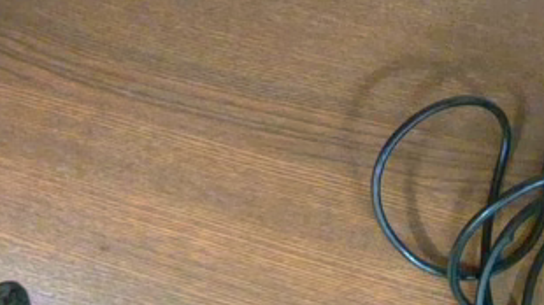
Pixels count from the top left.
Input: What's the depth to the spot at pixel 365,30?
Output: 38.3 centimetres
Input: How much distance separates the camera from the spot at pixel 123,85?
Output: 39.4 centimetres
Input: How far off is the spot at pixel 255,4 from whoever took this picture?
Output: 39.4 centimetres
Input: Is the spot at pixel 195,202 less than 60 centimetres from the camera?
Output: Yes
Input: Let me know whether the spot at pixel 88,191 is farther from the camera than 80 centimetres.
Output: No
